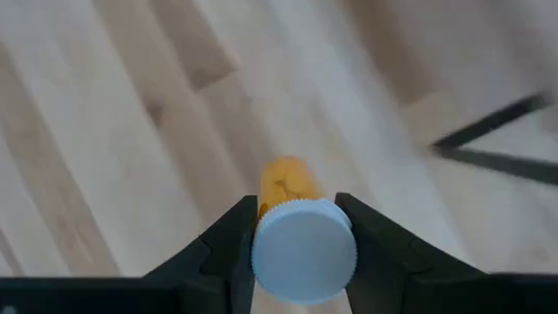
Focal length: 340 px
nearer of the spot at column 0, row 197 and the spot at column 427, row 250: spot at column 427, row 250
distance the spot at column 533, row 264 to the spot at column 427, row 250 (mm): 248
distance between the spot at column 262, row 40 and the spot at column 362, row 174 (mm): 129
